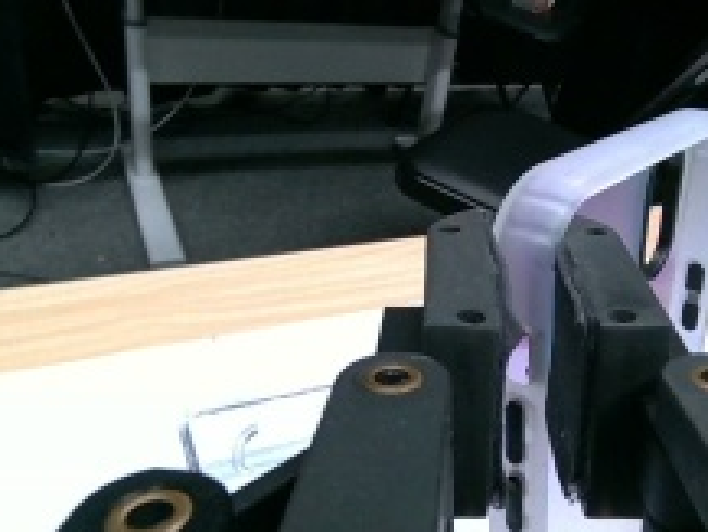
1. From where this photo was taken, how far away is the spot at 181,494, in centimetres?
6.4 centimetres
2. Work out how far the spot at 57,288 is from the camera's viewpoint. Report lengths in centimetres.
47.5 centimetres
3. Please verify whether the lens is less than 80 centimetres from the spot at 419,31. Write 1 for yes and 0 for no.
0
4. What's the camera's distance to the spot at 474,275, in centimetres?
9.2 centimetres
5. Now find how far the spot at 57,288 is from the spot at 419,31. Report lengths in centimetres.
151.1 centimetres
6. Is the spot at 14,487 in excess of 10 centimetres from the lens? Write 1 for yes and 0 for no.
1
